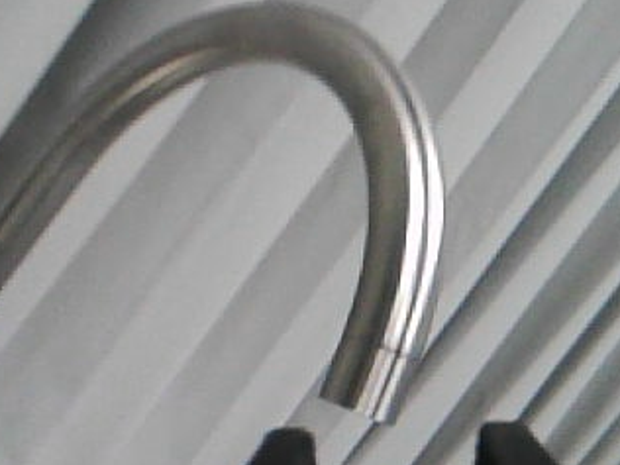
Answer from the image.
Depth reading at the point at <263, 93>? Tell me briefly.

0.62m.

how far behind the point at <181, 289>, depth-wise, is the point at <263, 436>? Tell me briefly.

Approximately 0.14m.

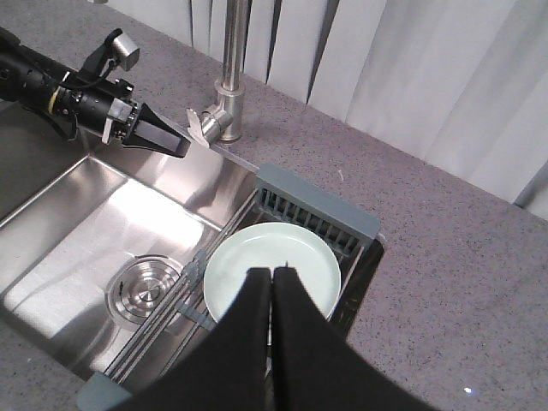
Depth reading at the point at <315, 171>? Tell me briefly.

0.64m.

